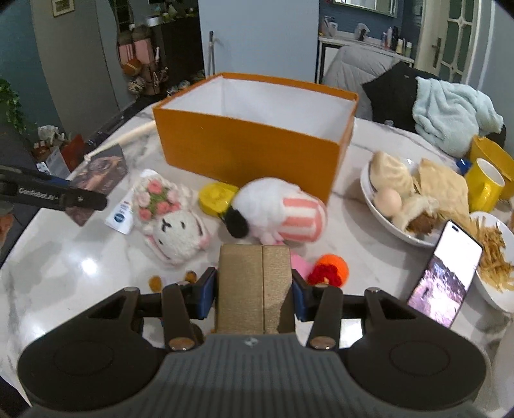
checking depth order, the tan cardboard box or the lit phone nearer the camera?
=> tan cardboard box
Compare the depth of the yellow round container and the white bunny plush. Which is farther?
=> yellow round container
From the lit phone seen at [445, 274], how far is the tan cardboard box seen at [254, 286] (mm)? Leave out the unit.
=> 247
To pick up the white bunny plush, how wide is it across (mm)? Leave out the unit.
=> 63
